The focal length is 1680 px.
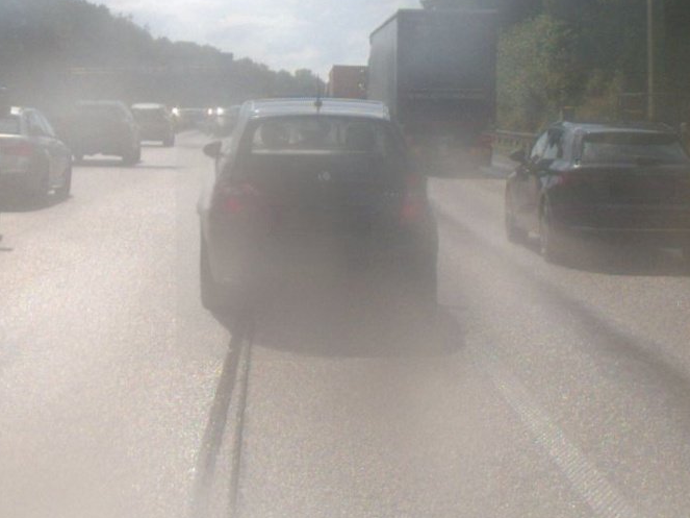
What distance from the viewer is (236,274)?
1156 centimetres

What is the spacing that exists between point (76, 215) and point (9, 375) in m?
14.0

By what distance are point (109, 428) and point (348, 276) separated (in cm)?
373

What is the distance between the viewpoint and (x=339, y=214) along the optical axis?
11642 mm

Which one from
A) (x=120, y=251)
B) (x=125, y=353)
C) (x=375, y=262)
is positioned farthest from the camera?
(x=120, y=251)

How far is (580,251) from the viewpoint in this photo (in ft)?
55.8

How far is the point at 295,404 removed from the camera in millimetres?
8927

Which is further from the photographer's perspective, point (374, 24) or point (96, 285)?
point (374, 24)

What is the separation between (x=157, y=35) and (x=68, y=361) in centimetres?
4057

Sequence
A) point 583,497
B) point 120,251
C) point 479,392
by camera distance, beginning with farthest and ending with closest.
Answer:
point 120,251, point 479,392, point 583,497

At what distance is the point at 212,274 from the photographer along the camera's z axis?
1161 cm

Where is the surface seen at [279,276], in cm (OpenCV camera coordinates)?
(-45, 11, 1161)

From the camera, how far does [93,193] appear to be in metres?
29.5

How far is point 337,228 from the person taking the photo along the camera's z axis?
38.5 feet

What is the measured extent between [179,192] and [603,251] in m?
6.27

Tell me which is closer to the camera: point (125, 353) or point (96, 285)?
point (125, 353)

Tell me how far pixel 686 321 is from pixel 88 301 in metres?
4.62

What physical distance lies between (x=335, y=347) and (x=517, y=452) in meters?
3.48

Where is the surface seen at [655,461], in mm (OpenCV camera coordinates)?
(1360, 838, 7479)

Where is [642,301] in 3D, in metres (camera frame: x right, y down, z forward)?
(2.44, 0.33, 13.91)

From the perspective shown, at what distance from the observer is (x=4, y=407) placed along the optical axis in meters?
8.67

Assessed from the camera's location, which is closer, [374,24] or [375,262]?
[375,262]

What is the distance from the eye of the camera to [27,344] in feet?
35.9
